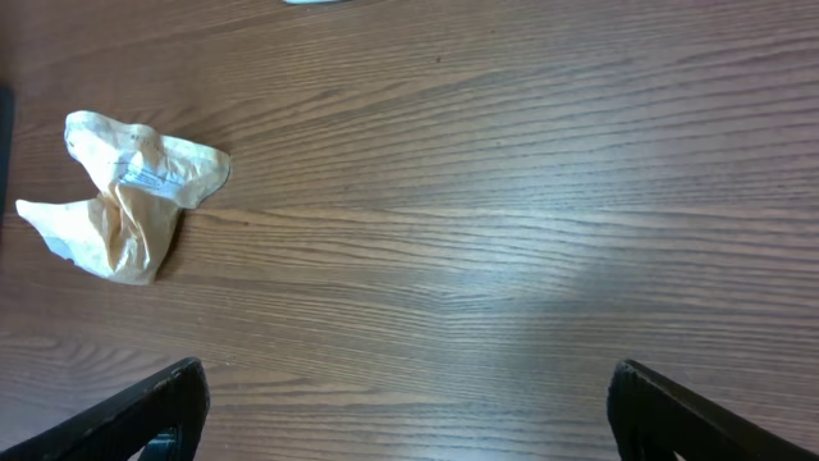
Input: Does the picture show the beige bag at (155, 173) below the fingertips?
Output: no
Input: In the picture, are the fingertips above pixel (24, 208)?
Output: no
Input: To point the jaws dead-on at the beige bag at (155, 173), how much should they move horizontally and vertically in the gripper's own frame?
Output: 0.258 meters left; 0.053 meters down
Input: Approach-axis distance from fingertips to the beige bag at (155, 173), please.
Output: 0.334 meters
